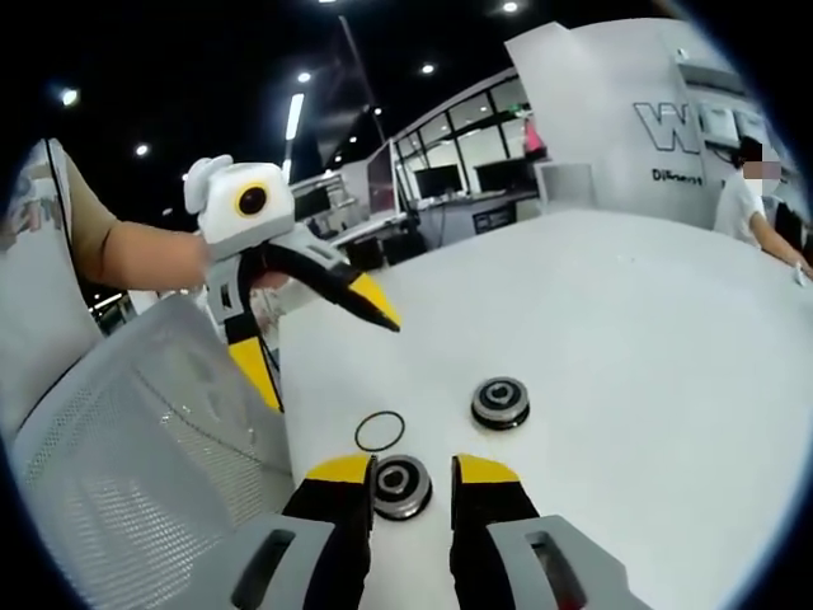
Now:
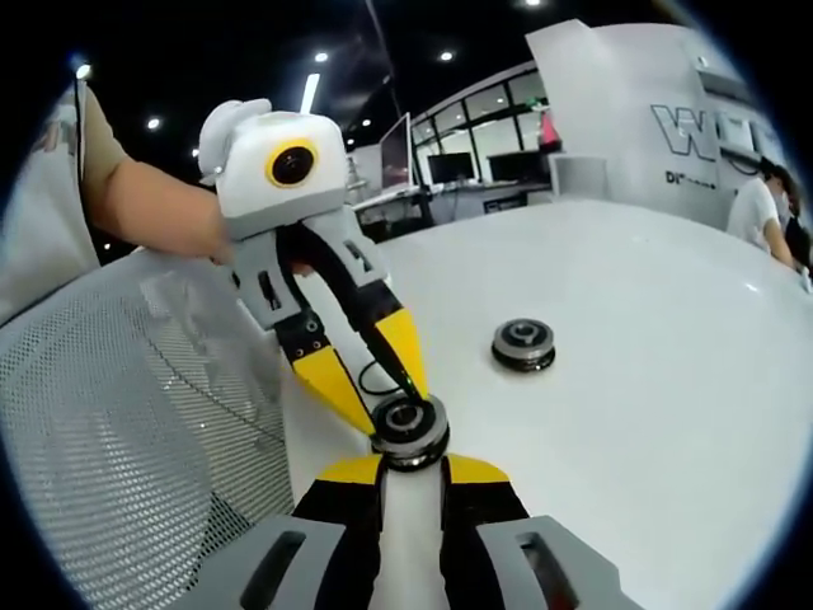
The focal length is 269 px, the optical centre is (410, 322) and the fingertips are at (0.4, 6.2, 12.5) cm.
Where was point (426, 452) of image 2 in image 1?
[413, 505]
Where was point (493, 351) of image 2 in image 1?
[472, 411]
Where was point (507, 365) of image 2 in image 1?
[486, 425]
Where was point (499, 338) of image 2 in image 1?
[478, 400]
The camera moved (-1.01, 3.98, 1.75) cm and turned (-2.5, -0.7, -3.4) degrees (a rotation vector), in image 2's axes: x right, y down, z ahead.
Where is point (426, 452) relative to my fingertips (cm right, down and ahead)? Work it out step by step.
Match in image 1: (413, 505)
Lens distortion: too large to triangulate
Depth ~ 11.4 cm
Right of the camera ~ 0.8 cm
Down from the camera ~ 6.0 cm
From the fingertips = (right, down, depth) - fingertips = (0.8, 6.0, 11.4) - (0.4, 6.2, 12.5) = (0.4, -0.2, -1.1) cm
Between the fingers? yes
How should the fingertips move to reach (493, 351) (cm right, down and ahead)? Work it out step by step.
Match in image 1: (472, 411)
Lens distortion: too large to triangulate
Depth ~ 17.3 cm
Right of the camera ~ 5.6 cm
Down from the camera ~ 1.9 cm
From the fingertips = (right, down, depth) - fingertips = (5.6, 1.9, 17.3) - (0.4, 6.2, 12.5) = (5.2, -4.3, 4.8) cm
Between the fingers? no
